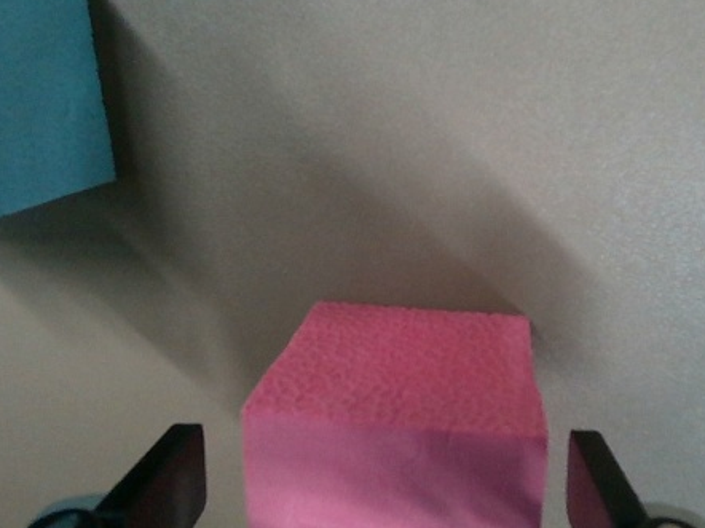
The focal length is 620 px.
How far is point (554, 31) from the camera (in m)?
0.153
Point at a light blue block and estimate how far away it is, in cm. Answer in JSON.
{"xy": [8, 130], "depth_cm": 13.5}
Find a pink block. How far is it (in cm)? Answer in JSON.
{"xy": [394, 425], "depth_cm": 11.8}
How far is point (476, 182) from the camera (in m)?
0.165
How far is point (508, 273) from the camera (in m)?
0.170
